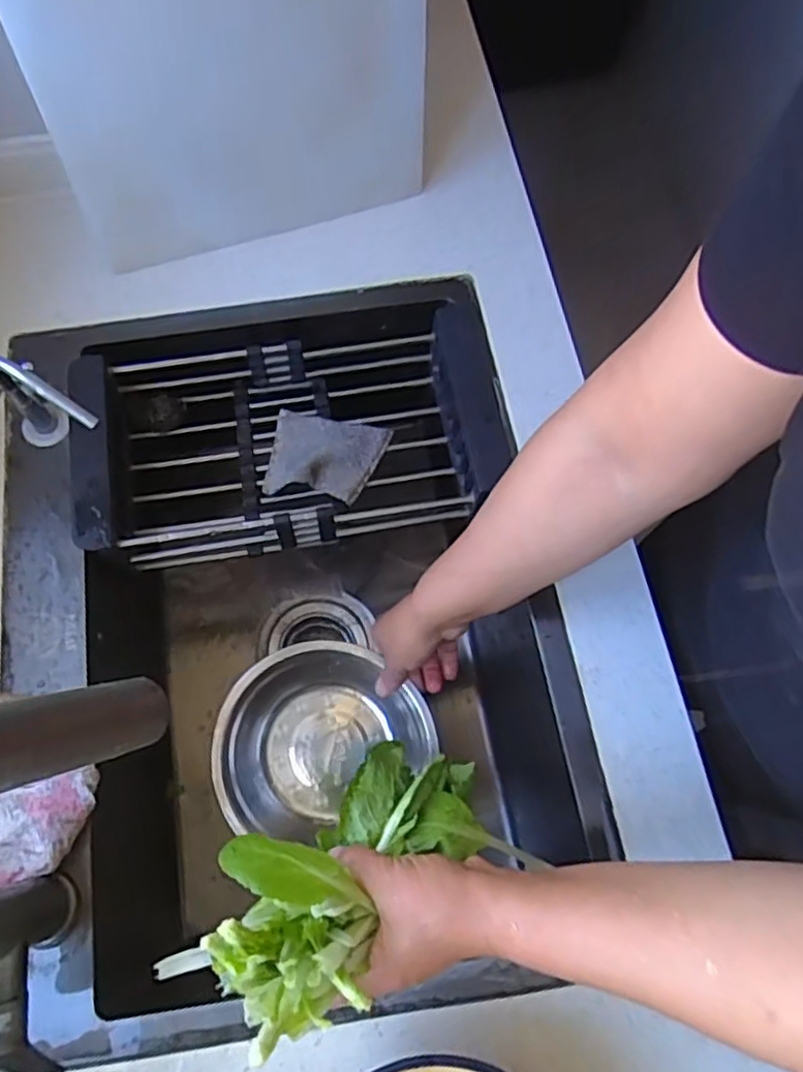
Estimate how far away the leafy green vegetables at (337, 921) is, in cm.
41.6
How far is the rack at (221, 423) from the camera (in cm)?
64.6
